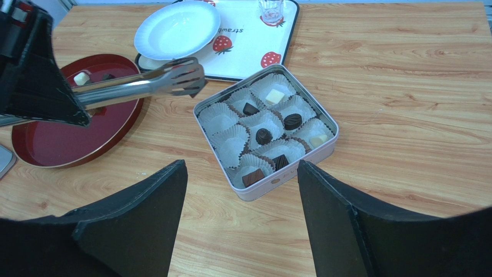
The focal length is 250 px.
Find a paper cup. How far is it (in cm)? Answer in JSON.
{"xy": [228, 141], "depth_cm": 42.1}
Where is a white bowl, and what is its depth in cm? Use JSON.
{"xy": [180, 28], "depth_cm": 61.3}
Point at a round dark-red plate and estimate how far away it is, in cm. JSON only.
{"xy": [52, 144], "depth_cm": 52.2}
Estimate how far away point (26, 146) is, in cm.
52.8
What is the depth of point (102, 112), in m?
0.543
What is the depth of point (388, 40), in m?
0.503
